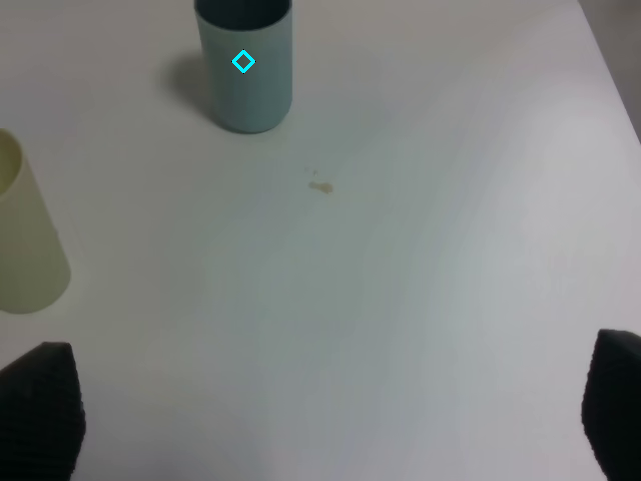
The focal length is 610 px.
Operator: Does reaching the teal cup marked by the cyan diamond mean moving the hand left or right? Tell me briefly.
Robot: The teal cup marked by the cyan diamond? left.
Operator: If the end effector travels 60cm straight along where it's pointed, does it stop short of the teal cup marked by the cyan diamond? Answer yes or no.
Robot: no
